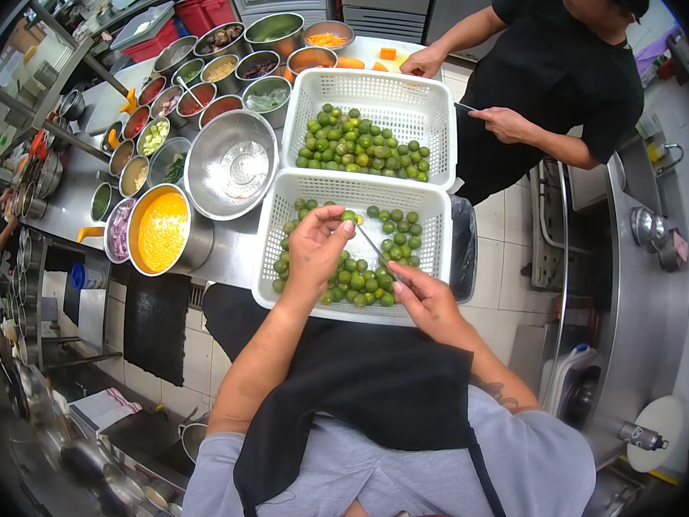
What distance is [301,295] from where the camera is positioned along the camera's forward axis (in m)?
0.350

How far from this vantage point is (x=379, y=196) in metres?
0.539

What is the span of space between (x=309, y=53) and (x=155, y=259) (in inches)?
24.07

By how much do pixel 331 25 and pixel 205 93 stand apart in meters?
0.422

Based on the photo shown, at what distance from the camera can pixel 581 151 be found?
1.341 feet

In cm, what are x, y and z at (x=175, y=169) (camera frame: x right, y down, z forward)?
(-44.4, -23.4, 57.2)

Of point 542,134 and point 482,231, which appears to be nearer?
point 542,134

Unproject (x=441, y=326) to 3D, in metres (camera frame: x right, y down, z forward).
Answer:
(0.129, 0.090, 0.329)

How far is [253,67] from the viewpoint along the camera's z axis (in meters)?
0.578

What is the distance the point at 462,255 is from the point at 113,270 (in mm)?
2146

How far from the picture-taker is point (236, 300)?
52.8cm

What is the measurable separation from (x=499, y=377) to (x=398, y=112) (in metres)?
0.604

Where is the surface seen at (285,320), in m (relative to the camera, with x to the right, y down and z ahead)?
(-0.080, 0.084, 0.350)

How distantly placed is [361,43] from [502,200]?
4.194ft

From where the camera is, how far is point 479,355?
1.070 ft

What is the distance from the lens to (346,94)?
0.578 meters

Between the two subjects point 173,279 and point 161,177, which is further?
point 173,279

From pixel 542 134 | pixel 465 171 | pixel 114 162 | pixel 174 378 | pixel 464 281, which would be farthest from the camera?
pixel 174 378

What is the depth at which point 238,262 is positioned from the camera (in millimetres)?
572

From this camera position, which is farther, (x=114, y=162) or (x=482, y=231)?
(x=482, y=231)

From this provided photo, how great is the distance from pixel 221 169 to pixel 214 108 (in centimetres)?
16.7

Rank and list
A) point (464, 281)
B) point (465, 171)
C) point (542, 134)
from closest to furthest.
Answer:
point (542, 134)
point (464, 281)
point (465, 171)

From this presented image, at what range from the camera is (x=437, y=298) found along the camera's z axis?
0.336m
